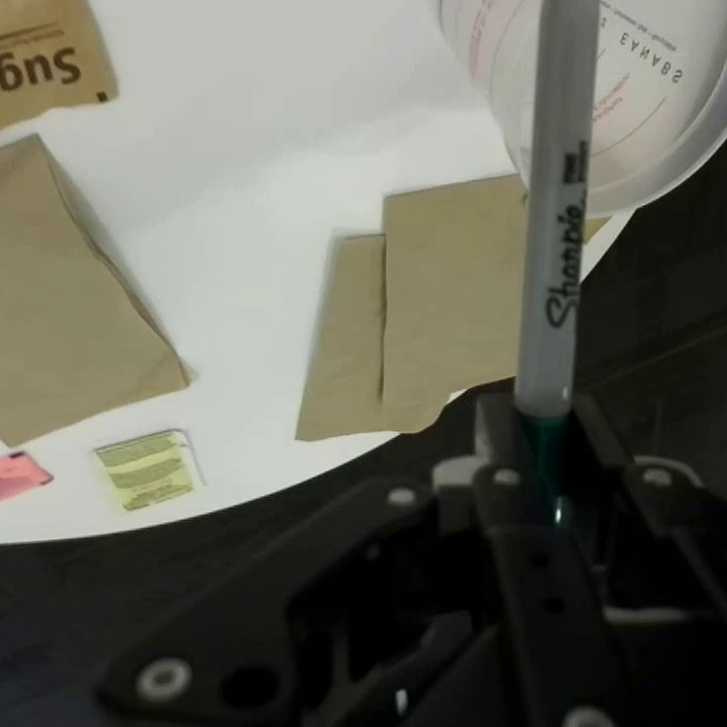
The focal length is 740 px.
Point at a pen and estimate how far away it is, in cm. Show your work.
Pixel: (555, 252)
Edges: (526, 245), (581, 249)
Apparent size = sqrt((581 - 526)^2 + (249 - 245)^2) = 55 px
Physical size: about 1.1 cm
Distance from the camera = focal length * physical size / apparent size = 740 * 1.1 / 55 = 14.8 cm
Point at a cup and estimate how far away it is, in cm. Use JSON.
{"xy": [674, 111], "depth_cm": 27.6}
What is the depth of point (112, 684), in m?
0.081
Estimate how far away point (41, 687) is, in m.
2.139
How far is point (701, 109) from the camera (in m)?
0.271
